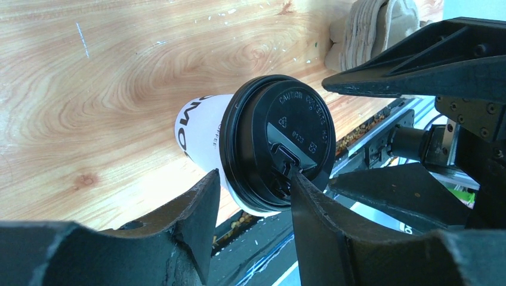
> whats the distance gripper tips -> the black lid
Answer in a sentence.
From the end effector fingertips to the black lid it is 2.8 cm.
